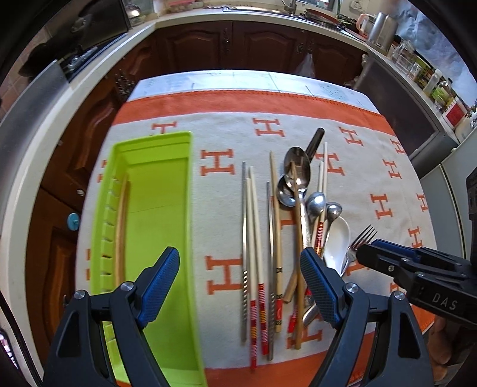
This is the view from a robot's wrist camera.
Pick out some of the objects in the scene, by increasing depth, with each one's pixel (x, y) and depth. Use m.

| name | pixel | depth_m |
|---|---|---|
| wooden chopstick | [300, 284] | 0.184 |
| wooden chopstick | [119, 249] | 0.188 |
| metal spoon | [334, 210] | 0.219 |
| metal spoon | [315, 203] | 0.223 |
| metal spoon | [285, 196] | 0.226 |
| metal spoon | [296, 154] | 0.233 |
| green plastic tray | [158, 168] | 0.239 |

